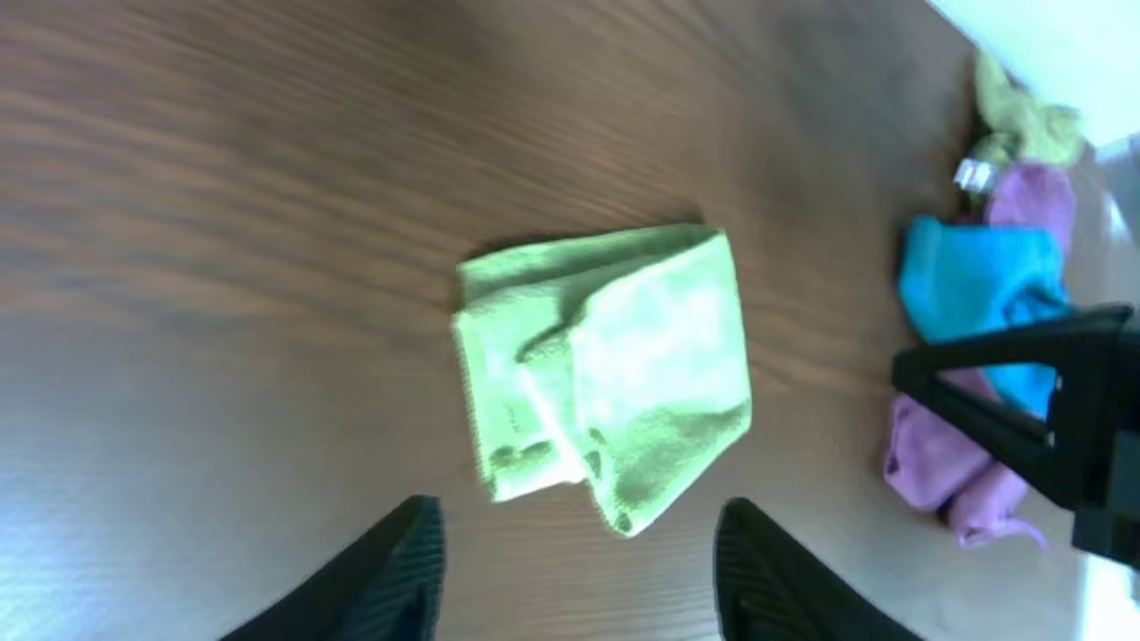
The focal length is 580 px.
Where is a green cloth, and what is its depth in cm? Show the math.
Location: (599, 326)
Edge pixels: (585, 240), (630, 534)
Size in the image = sqrt((630 - 585)^2 + (534 - 240)^2) = 297 px
Real size ≈ 14.7 cm
Depth = focal length * real size / size in the image = 580 * 14.7 / 297 = 28.7 cm
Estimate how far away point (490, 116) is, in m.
0.28
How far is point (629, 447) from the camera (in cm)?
28.2
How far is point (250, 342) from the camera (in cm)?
22.1
